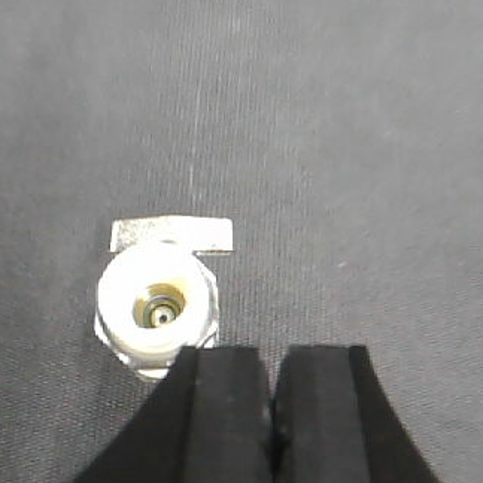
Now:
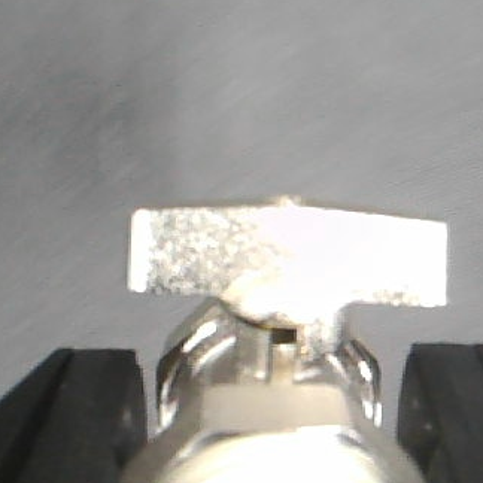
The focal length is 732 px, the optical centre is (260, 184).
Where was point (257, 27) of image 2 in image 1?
[291, 110]
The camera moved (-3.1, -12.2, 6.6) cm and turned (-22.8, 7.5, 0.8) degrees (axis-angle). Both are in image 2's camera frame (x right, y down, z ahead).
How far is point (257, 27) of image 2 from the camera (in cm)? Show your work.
Same point in image 1: (291, 110)
Lens distortion: small
Corrected for the turn = (291, 110) rotated by (22.8, -7.5, -0.8) degrees = (188, -216)
Disparity in y = -216 − 27 = -243 px
Pixels from centre = -216 − 184 = -400 px
Depth = (focal length × move down − pixels from centre × move ahead) ÷ disparity = (732 × (-12.2) − (-400) × 6.6) ÷ (-243) = (-8930.4 − (-2640)) ÷ (-243) = -6290.4 ÷ (-243) = 25.9 cm
